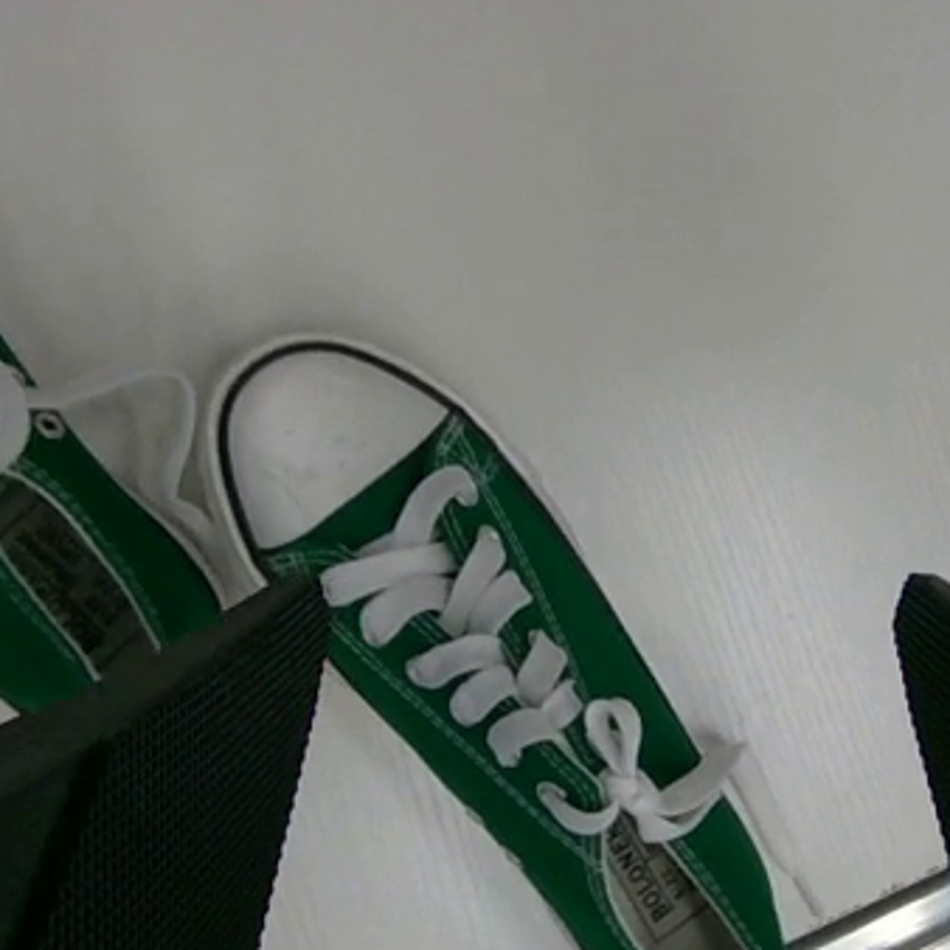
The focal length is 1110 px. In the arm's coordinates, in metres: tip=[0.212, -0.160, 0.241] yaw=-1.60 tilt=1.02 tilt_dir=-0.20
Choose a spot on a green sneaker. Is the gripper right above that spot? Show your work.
Green sneaker: pixel (355, 479)
Going straight down, the gripper lands at: (449, 593)
Gap right in the picture ≈ -0.027 m
Gap up in the picture ≈ 0.034 m
Picture right, in the arm's axes = (cos(yaw), sin(yaw)) = (cos(-1.60), sin(-1.60)) = (-0.029, -1.000)
Picture up, in the arm's axes = (-sin(yaw), cos(yaw)) = (1.000, -0.029)
Move = gap right · picture right + gap up · picture up = -0.027 · (-0.029, -1.000) + 0.034 · (1.000, -0.029) = (0.035, 0.026) m
Goal = tip + move = (0.212, -0.160) + (0.035, 0.026) = (0.247, -0.134) m
Distance to move = √(0.035² + 0.026²) = 0.044 m
Lined up (within 0.02 m)? 0.044 ≥ 0.02, so no
